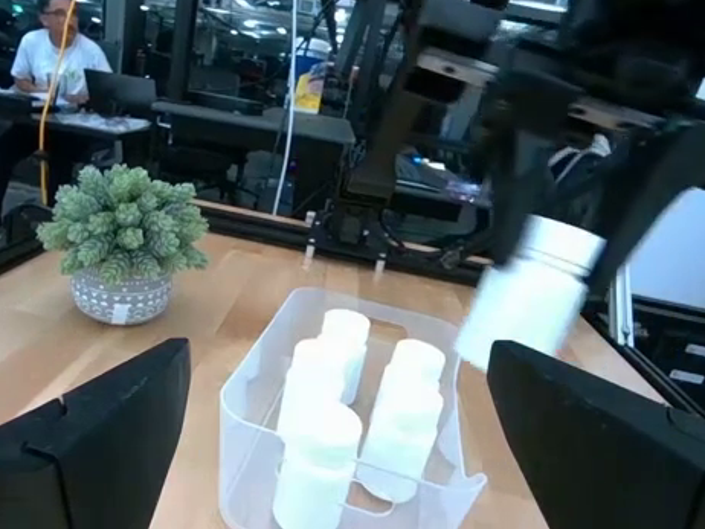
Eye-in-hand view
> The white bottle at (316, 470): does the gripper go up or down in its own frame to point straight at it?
down
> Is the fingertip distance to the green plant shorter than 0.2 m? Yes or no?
no
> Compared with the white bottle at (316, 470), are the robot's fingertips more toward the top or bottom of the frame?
top
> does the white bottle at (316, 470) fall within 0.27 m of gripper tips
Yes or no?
yes
